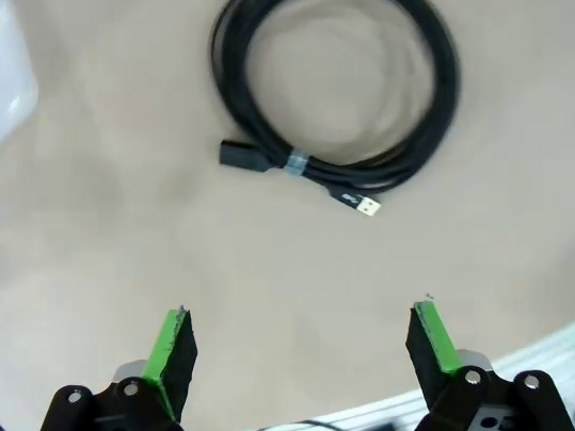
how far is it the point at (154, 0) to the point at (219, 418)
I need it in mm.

366 millimeters

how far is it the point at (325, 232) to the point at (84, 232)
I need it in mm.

185 millimeters

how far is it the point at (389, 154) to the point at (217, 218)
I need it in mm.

125 millimeters

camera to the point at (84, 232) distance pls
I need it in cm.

27.3 centimeters

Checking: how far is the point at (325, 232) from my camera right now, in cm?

27.0 centimeters

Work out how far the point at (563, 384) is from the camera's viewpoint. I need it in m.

0.526 meters

